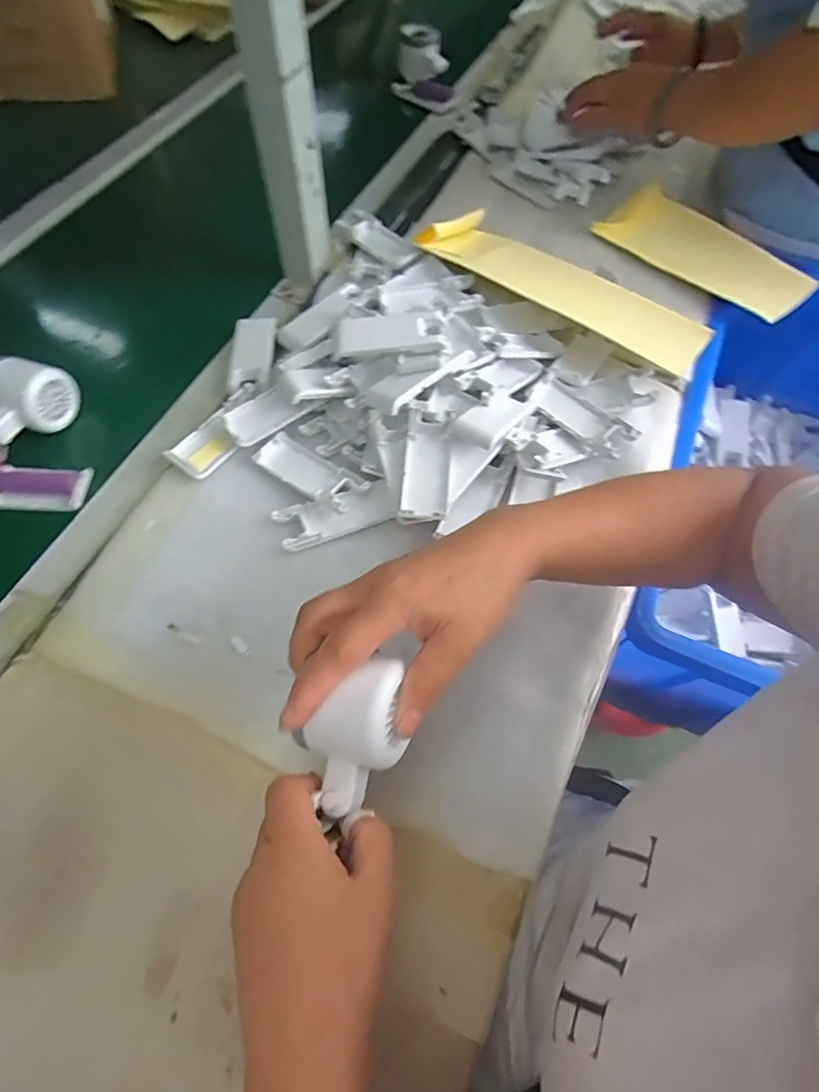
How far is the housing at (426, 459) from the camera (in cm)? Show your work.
Opposite edges: (420, 411), (410, 521)
Physical size ~ 9.4 cm
Apparent size = sqrt((420 - 410)**2 + (521 - 411)**2) = 110 px
Focal length ~ 520 px
Depth = focal length * physical size / apparent size = 520 * 9.4 / 110 = 44.4 cm
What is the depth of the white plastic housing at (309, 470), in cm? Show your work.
Opposite edges: (253, 456), (366, 484)
Physical size ~ 10.2 cm
Apparent size = sqrt((366 - 253)**2 + (484 - 456)**2) = 116 px
Depth = focal length * physical size / apparent size = 520 * 10.2 / 116 = 45.7 cm
